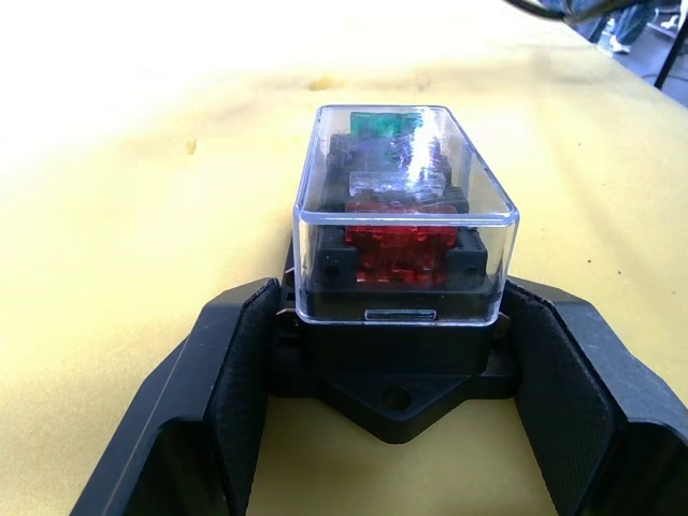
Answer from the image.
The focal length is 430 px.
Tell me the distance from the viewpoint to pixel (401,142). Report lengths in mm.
That's 110 mm.

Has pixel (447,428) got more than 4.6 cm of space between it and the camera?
Yes.

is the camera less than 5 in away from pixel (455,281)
Yes.

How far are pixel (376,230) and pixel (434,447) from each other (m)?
Roughly 0.048 m.

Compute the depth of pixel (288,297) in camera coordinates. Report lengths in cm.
9.5 cm, roughly.

